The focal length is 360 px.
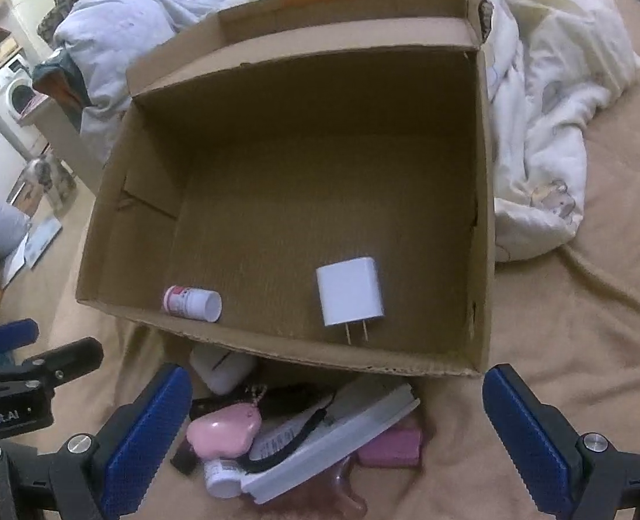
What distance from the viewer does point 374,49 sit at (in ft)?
0.64

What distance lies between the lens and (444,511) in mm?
173

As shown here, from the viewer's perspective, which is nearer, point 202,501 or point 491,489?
point 491,489

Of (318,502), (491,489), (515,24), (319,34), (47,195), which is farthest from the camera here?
(47,195)

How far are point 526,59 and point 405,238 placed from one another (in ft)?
0.87

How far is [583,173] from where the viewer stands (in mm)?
251

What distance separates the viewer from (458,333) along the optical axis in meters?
0.23

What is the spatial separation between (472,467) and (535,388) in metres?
0.07

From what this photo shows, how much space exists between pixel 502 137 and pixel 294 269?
0.21m

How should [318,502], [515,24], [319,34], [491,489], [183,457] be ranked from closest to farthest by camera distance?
[491,489] < [318,502] < [183,457] < [319,34] < [515,24]

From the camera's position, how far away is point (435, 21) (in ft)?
0.87

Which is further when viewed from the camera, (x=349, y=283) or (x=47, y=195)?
(x=47, y=195)

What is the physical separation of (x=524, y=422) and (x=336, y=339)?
0.19 meters

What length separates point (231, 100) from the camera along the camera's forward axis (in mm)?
271

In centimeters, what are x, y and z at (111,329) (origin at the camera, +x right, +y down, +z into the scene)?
(-21.8, 7.0, 32.4)

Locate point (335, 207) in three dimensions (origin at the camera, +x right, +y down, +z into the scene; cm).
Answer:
(1.3, -4.4, 29.6)

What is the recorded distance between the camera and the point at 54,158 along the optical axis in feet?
4.68

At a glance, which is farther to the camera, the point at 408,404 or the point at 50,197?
the point at 50,197

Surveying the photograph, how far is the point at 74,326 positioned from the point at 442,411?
0.39 m

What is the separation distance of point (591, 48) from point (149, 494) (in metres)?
0.63

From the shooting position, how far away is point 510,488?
6.62 inches

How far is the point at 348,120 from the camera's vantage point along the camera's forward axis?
28.3 cm

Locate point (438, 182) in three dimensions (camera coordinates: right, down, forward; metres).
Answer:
(0.094, -0.063, 0.271)
